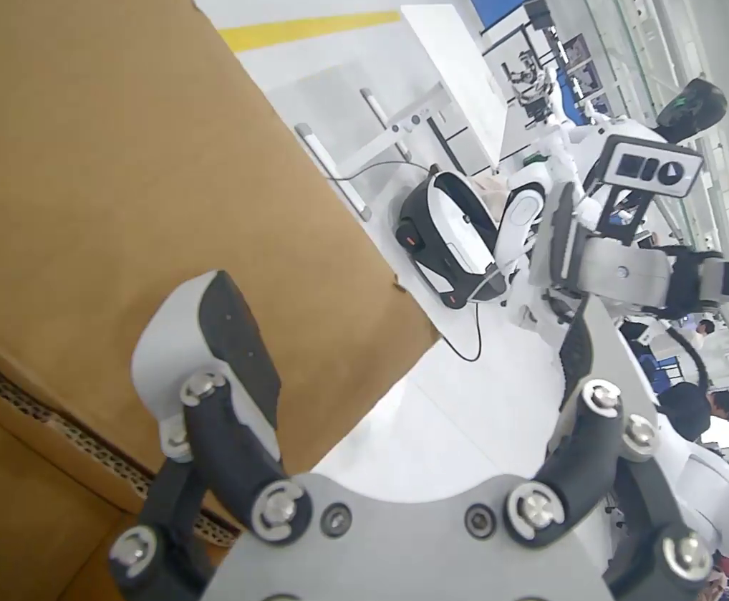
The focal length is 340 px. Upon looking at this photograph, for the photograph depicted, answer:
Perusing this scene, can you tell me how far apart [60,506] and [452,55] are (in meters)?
1.478

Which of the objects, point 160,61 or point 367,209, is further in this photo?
point 367,209

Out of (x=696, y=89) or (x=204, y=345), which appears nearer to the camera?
(x=204, y=345)

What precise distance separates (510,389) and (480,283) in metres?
0.955

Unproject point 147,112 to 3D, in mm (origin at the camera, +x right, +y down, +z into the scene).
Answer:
(-76, -66, 122)

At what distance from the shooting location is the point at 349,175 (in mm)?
1510

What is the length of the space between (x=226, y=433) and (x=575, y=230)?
0.678 ft

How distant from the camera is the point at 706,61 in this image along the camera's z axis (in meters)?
3.579

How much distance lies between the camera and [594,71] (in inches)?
178.78

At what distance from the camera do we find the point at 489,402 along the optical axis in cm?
197.0

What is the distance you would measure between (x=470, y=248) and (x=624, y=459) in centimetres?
160.8

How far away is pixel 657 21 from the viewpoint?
3.845 metres

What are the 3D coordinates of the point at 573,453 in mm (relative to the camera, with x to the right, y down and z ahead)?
(45, 33, 70)

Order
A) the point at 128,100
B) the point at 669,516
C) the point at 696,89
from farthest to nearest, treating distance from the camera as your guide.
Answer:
the point at 696,89
the point at 128,100
the point at 669,516

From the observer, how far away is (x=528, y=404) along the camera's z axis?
2.309 meters

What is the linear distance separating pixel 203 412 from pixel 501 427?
7.253ft

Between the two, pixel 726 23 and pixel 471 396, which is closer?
pixel 471 396

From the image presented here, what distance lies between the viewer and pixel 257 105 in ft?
0.459

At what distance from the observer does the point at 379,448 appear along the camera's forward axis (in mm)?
1338

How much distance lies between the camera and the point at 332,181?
1494mm

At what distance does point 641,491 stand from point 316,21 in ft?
7.835

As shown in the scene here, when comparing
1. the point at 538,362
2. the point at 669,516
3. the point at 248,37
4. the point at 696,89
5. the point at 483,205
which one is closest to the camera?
the point at 669,516

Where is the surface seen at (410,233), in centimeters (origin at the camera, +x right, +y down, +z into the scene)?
(23.3, -33.6, 169.6)
